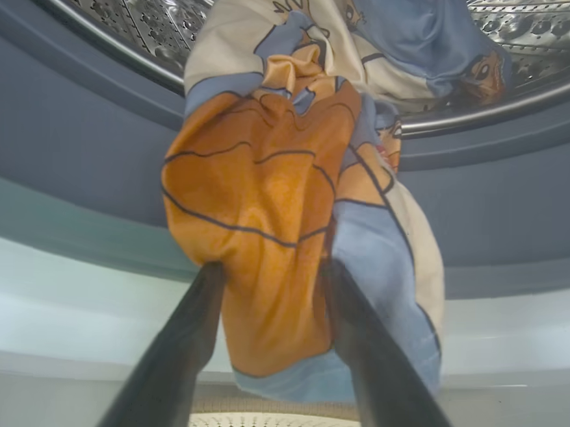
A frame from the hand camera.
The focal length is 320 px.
(1) How far is point column 465, row 25 from where the picture was taken?
Solution: I'd estimate 0.150 m.
(2) the depth at point column 96, row 344?
Solution: The camera is 0.143 m from point column 96, row 344.
(3) Estimate depth: point column 415, row 338.
Solution: Approximately 0.086 m.
(4) What distance separates point column 277, row 70 from the camera?
Solution: Approximately 0.139 m.
